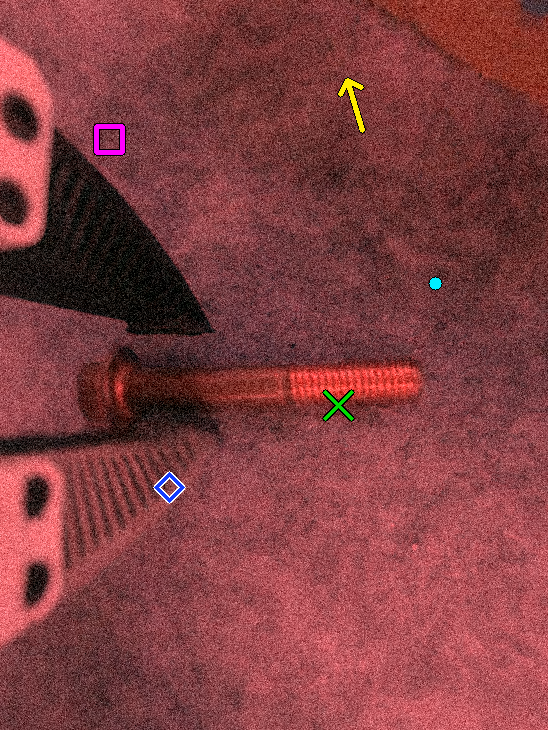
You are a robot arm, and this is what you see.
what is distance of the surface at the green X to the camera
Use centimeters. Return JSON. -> {"result_cm": 11.8}
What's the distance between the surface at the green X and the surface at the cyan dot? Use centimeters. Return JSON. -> {"result_cm": 3.5}
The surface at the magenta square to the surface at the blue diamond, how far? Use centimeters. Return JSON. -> {"result_cm": 9.6}
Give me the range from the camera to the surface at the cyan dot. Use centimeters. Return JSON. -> {"result_cm": 11.7}
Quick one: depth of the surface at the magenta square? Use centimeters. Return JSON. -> {"result_cm": 14.1}
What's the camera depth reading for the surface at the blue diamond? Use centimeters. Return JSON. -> {"result_cm": 10.7}
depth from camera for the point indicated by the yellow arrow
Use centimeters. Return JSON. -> {"result_cm": 12.7}
